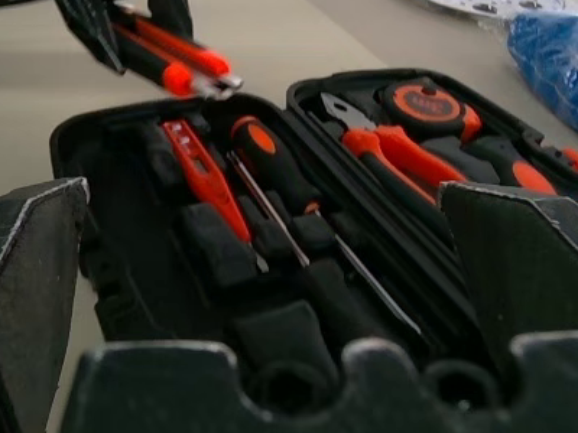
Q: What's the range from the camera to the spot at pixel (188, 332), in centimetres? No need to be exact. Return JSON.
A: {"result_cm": 23}
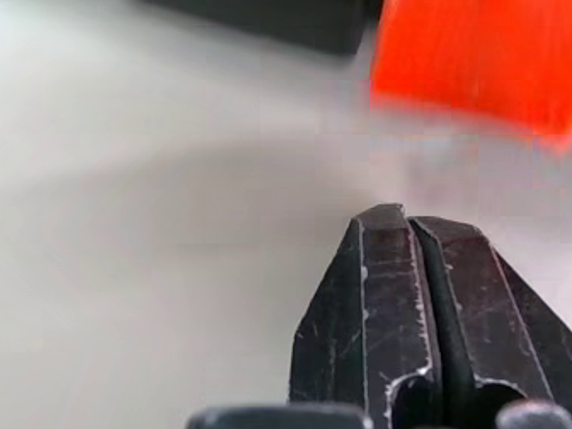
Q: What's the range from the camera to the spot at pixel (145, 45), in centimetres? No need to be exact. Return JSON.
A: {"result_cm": 12}
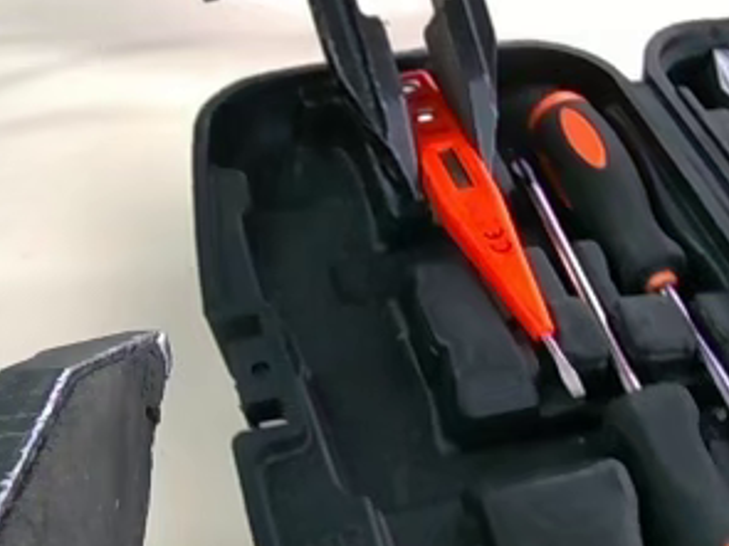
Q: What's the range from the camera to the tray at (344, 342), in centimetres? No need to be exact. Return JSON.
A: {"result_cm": 25}
